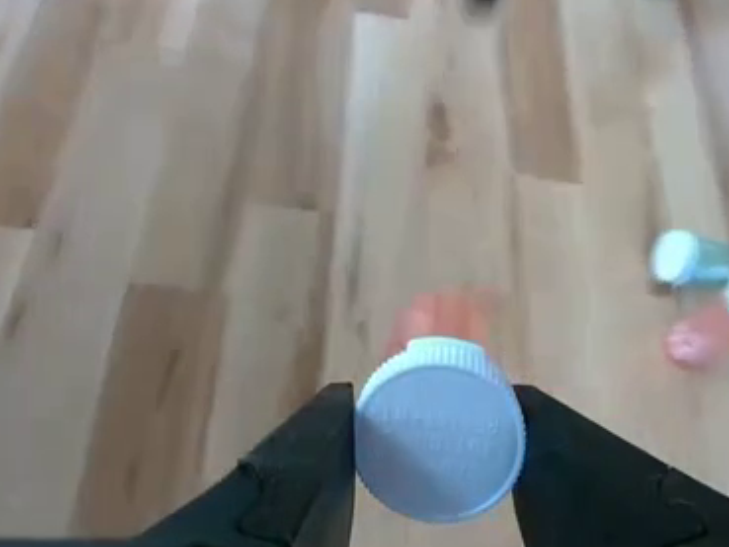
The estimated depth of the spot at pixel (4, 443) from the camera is 0.24m.
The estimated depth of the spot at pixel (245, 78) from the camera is 0.35m.
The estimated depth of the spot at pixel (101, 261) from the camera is 0.28m.
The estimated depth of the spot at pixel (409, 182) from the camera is 0.33m.
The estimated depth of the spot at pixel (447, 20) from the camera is 0.39m.
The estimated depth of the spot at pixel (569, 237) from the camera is 0.33m.
